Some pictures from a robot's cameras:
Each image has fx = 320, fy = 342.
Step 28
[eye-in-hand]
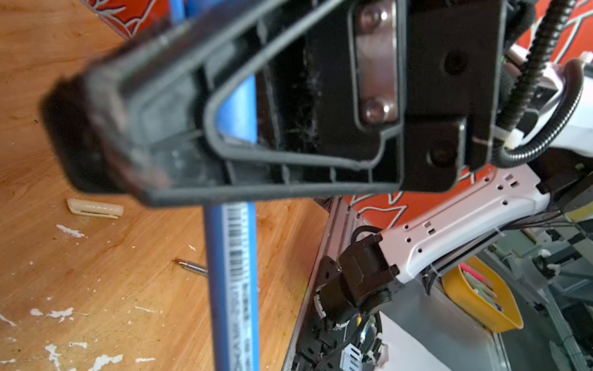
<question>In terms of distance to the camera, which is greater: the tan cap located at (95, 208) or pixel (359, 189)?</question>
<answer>The tan cap located at (95, 208)</answer>
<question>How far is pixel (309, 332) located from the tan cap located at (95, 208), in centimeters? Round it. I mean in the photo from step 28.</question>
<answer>32cm</answer>
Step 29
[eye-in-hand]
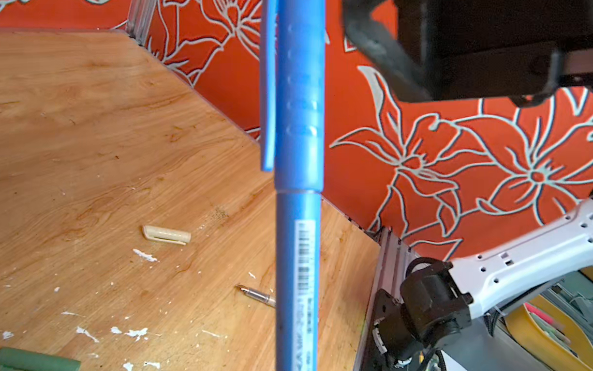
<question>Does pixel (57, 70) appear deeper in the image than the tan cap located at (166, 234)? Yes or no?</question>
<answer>Yes</answer>
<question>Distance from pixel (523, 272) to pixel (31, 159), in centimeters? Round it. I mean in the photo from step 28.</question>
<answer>144cm</answer>
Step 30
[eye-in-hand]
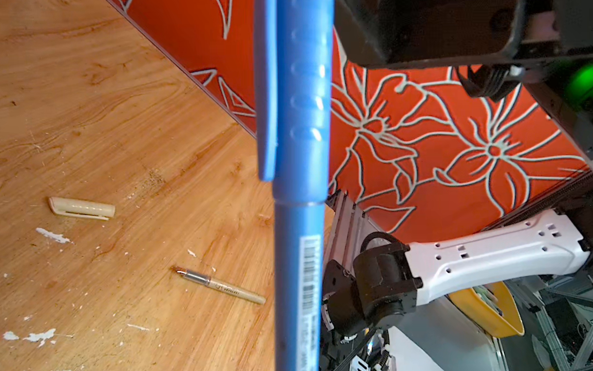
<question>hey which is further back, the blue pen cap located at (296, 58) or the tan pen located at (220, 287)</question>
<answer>The tan pen</answer>
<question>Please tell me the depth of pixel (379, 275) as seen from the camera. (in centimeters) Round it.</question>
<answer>40cm</answer>
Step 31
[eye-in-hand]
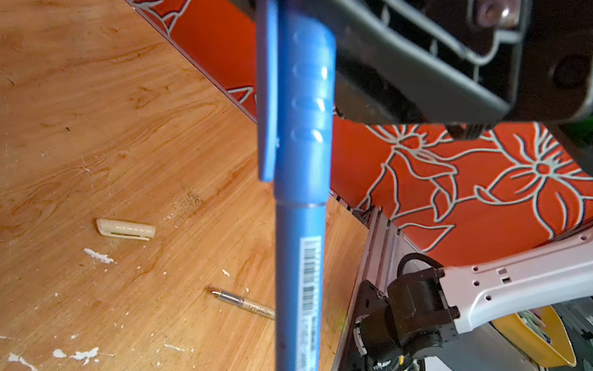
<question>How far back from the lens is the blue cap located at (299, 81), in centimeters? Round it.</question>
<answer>7cm</answer>
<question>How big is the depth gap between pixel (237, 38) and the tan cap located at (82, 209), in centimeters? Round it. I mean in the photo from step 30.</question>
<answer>32cm</answer>
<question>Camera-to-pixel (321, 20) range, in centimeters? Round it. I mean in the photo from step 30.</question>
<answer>7cm</answer>
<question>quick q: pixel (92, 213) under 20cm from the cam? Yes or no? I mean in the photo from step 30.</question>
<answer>No</answer>
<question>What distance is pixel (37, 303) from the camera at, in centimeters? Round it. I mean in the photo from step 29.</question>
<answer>29cm</answer>
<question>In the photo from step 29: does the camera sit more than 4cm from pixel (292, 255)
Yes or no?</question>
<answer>Yes</answer>
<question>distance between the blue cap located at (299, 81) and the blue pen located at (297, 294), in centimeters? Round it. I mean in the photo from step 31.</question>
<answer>4cm</answer>
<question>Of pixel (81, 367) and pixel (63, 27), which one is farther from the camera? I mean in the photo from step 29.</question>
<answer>Pixel (63, 27)</answer>
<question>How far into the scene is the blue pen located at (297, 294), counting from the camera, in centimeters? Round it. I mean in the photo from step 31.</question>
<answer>7cm</answer>
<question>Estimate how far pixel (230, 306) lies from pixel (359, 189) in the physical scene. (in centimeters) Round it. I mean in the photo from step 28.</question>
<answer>4cm</answer>
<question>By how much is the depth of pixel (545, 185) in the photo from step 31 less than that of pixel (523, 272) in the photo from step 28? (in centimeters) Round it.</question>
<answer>59cm</answer>
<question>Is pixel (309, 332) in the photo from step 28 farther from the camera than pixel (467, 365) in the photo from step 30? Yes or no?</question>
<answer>No</answer>
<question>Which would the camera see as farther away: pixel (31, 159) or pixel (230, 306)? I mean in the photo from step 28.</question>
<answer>Pixel (31, 159)</answer>
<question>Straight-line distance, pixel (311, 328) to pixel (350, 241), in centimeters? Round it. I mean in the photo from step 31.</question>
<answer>53cm</answer>
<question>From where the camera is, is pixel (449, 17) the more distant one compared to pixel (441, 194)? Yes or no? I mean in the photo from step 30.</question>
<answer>No</answer>
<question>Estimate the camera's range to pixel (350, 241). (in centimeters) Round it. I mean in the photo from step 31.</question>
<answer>60cm</answer>
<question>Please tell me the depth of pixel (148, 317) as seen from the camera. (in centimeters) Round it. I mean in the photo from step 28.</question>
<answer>35cm</answer>
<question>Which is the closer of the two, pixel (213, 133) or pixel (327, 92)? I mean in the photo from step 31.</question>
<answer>Pixel (327, 92)</answer>
